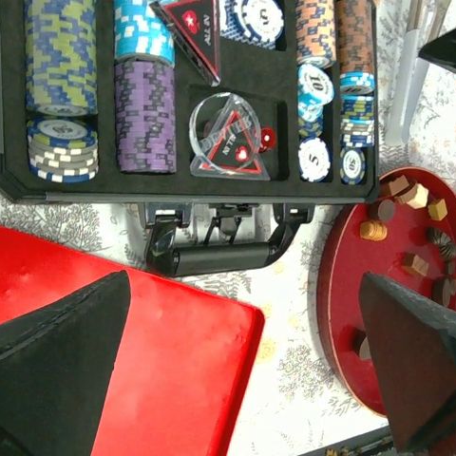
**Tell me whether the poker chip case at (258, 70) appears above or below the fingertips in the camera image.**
Above.

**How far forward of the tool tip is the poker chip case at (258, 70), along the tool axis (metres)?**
0.227 m.

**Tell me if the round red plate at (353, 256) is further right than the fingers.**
Yep.

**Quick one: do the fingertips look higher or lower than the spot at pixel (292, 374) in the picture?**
Higher.

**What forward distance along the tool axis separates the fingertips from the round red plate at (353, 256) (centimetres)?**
19.6 cm.

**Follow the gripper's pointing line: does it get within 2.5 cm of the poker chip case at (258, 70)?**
Nope.

